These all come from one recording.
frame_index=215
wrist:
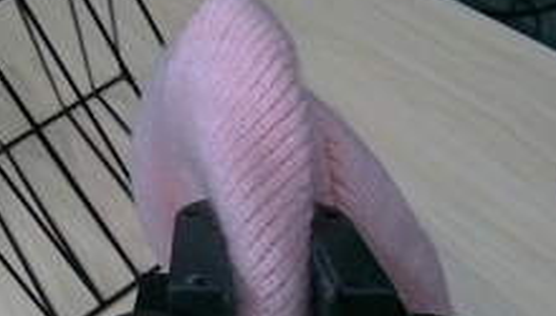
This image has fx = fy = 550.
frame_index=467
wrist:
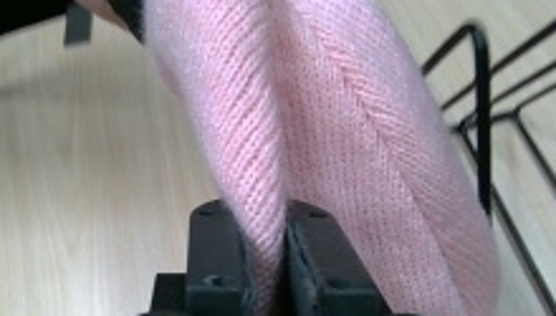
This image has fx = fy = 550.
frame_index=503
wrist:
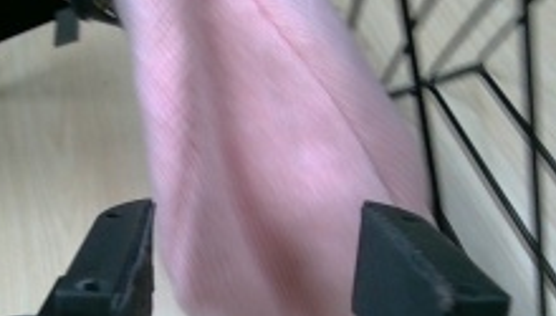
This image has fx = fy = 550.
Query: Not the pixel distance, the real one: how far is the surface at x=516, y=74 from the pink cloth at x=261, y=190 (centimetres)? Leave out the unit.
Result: 25.3
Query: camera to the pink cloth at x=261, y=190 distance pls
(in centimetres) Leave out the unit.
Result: 13.8
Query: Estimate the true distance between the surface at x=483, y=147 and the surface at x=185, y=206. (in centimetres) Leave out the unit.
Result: 23.3
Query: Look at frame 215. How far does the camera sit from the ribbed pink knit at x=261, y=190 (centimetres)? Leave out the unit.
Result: 9.3
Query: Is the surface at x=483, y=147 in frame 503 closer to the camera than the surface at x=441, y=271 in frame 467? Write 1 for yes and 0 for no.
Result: 0
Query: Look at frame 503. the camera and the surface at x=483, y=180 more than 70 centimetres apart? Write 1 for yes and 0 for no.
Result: 0
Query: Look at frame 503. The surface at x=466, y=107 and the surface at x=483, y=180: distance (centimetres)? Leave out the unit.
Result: 5.0
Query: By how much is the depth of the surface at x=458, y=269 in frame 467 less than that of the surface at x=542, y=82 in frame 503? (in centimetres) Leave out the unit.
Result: 20.6
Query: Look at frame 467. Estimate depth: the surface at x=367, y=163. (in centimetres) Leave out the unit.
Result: 12.1
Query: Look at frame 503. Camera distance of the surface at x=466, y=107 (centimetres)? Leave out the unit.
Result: 33.4
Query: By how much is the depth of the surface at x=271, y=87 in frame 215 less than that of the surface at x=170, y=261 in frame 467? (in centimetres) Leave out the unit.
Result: 20.6
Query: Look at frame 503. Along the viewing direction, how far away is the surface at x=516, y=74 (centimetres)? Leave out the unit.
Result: 34.2
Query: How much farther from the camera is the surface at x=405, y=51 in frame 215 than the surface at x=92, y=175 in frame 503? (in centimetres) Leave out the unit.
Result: 13.4
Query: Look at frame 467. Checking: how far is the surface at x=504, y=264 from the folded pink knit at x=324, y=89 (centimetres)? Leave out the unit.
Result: 21.1
